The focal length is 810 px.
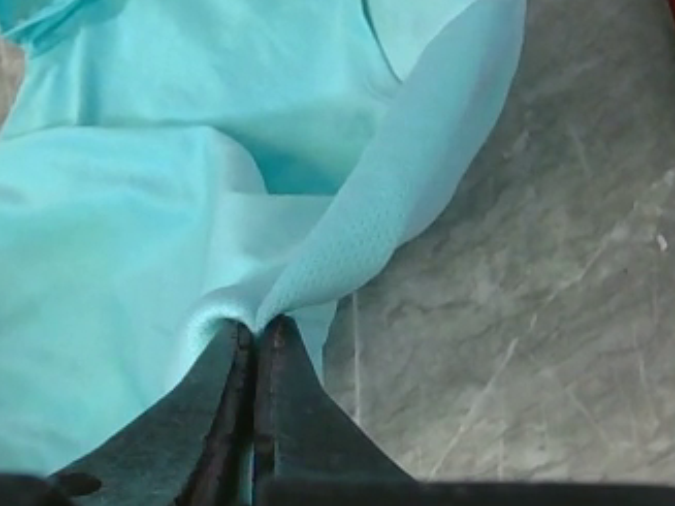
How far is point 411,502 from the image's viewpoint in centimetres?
3.4

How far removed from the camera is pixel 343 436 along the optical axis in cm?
9.1

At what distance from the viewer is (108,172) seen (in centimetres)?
46.9

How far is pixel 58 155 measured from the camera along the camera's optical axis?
1.580 ft

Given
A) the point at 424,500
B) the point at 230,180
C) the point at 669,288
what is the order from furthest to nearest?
the point at 230,180 > the point at 669,288 > the point at 424,500

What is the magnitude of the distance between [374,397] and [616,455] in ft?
0.40

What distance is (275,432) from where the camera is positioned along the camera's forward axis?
9.2 centimetres

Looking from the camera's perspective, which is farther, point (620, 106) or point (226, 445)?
point (620, 106)

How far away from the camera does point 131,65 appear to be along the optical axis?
496mm

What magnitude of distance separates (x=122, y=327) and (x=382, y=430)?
0.16 meters

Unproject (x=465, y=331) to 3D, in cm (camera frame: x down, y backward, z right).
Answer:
(4.0, -42.3, 6.5)

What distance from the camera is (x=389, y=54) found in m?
0.45

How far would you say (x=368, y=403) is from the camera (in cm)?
43.6

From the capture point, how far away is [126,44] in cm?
49.8

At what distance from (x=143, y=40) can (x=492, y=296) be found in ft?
0.86

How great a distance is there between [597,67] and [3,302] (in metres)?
0.37

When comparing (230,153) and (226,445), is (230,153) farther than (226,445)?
Yes

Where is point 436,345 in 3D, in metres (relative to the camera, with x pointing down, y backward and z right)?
(0.048, -0.427, 0.051)

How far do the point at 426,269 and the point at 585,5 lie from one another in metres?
0.16

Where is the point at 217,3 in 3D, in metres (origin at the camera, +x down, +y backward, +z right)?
(-0.150, -0.480, -0.072)

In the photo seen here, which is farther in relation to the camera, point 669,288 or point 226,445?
point 669,288

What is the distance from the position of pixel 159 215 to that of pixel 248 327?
0.33 metres

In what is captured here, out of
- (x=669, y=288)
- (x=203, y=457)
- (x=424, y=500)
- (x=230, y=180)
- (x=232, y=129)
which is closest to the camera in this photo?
(x=424, y=500)
